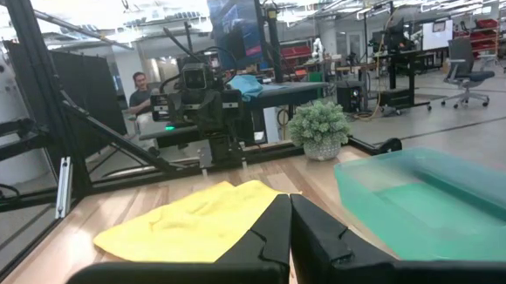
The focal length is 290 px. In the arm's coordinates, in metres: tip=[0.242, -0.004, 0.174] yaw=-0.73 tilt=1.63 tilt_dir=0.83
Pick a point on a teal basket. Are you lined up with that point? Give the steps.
Teal basket: at (445, 207)
Going straight down, the gripper lands: below the picture
Gap right in the picture ≈ 0.257 m
Gap up in the picture ≈ 0.293 m
Picture right, in the arm's axes = (cos(yaw), sin(yaw)) = (cos(-0.73), sin(-0.73)) = (0.745, -0.667)
Picture up, in the arm's axes = (-sin(yaw), cos(yaw)) = (0.667, 0.745)
Move = gap right × picture right + gap up × picture up = 0.257 × (0.745, -0.667) + 0.293 × (0.667, 0.745) = (0.387, 0.047) m
Target = tip + move = (0.242, -0.004) + (0.387, 0.047) = (0.629, 0.043) m
Length of the move = √(0.387² + 0.047²) = 0.390 m
Lined up (within 0.02 m)? 0.390 ≥ 0.02, so no
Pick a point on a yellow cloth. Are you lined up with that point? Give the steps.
Yellow cloth: at (187, 232)
Going straight down, the gripper lands: below the picture
Gap right in the picture ≈ -0.149 m
Gap up in the picture ≈ 0.299 m
Picture right, in the arm's axes = (cos(yaw), sin(yaw)) = (cos(-0.73), sin(-0.73)) = (0.745, -0.667)
Picture up, in the arm's axes = (-sin(yaw), cos(yaw)) = (0.667, 0.745)
Move = gap right × picture right + gap up × picture up = -0.149 × (0.745, -0.667) + 0.299 × (0.667, 0.745) = (0.088, 0.322) m
Target = tip + move = (0.242, -0.004) + (0.088, 0.322) = (0.330, 0.318) m
Length of the move = √(0.088² + 0.322²) = 0.334 m
Lined up (within 0.02 m)? 0.334 ≥ 0.02, so no
